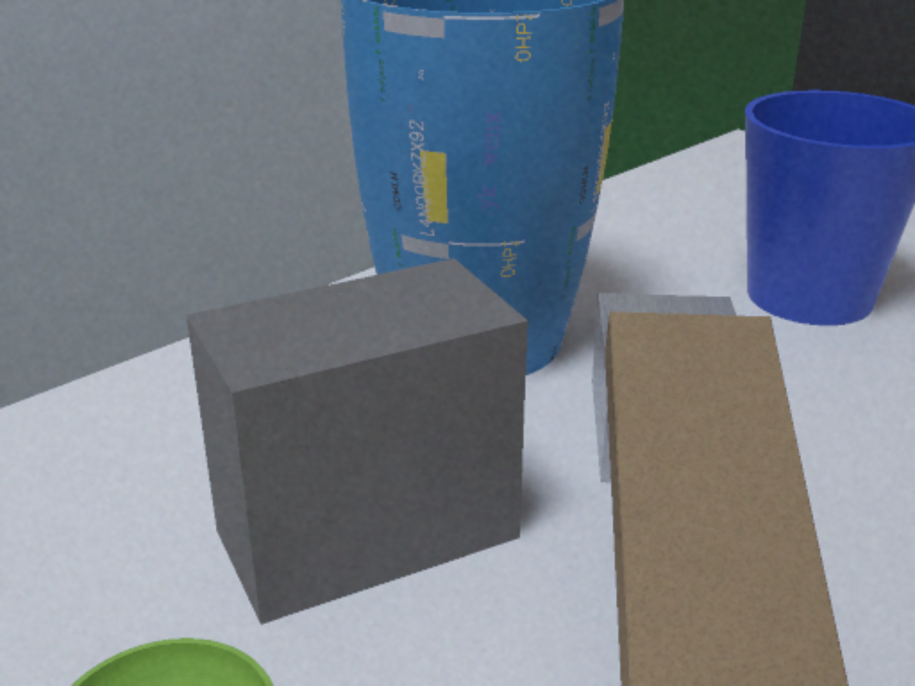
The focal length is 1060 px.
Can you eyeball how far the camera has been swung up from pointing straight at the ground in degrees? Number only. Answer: 61
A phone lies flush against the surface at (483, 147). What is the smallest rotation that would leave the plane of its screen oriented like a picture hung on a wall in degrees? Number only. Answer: 3
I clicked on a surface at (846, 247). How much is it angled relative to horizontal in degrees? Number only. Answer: 82
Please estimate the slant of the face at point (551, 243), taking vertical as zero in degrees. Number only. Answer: 7
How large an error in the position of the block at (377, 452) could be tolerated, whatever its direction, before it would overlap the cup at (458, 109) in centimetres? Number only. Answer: 4
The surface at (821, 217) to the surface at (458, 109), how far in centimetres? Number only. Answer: 17
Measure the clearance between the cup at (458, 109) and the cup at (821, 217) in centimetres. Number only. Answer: 7
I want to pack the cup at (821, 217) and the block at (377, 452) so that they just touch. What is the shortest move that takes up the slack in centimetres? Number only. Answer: 16
